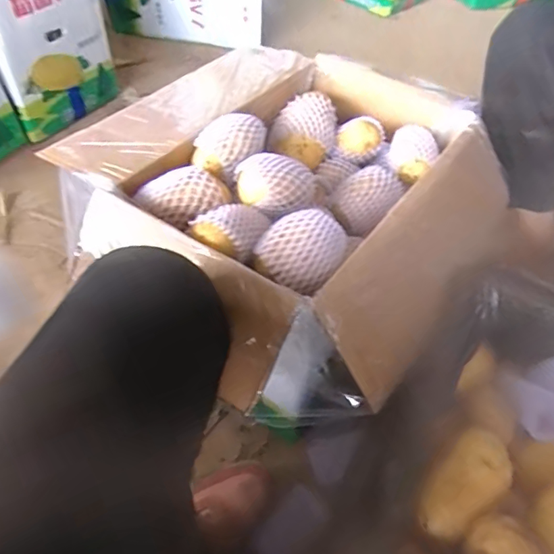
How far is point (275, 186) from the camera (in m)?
0.549
